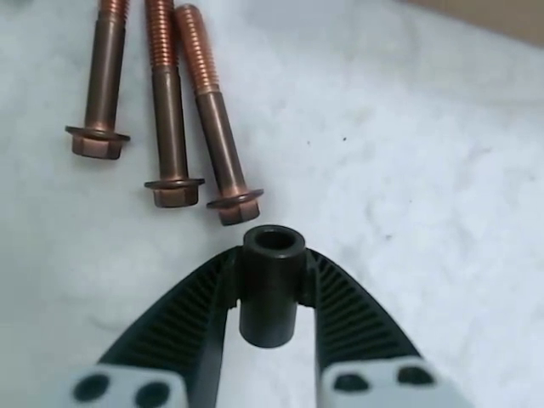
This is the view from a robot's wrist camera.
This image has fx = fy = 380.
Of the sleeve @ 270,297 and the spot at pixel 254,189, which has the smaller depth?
sleeve @ 270,297

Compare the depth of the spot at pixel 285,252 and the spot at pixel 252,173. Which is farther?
spot at pixel 252,173

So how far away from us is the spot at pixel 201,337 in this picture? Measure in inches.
3.5

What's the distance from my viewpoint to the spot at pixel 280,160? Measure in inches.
5.7

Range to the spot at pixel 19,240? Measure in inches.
5.9

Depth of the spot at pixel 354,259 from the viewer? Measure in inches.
5.9

